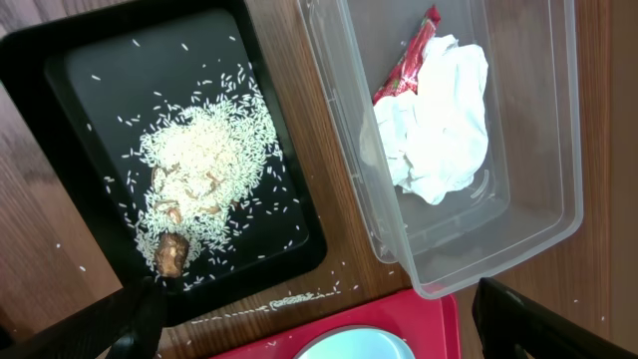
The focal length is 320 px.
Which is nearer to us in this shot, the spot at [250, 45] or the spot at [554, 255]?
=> The spot at [250, 45]
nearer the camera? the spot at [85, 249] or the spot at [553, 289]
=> The spot at [85, 249]
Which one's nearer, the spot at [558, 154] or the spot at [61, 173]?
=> The spot at [61, 173]
